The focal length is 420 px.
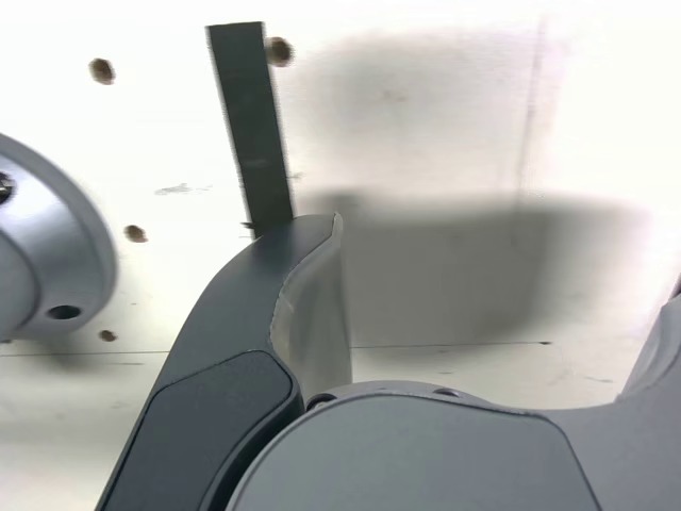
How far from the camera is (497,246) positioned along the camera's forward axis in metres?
0.180

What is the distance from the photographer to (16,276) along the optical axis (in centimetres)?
16.0

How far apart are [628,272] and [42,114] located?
0.824 feet

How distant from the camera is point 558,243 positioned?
178 mm

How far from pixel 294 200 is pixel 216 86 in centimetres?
5.1

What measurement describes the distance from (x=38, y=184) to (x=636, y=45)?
22.1cm

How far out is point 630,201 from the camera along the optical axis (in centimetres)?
16.7

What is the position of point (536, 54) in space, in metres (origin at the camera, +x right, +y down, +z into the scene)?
(0.067, -0.068, 0.139)

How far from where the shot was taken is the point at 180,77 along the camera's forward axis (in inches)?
5.76

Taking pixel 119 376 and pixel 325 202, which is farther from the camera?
pixel 119 376

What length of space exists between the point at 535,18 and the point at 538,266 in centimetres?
10.0

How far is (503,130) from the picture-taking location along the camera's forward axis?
0.501 ft

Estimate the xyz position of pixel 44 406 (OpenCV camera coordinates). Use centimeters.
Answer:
(-17.9, 9.1, 25.1)

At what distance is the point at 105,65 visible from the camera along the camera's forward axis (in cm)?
14.5

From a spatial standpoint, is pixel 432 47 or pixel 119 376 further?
pixel 119 376

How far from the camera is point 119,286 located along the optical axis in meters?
0.198

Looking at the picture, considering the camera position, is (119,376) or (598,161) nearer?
(598,161)
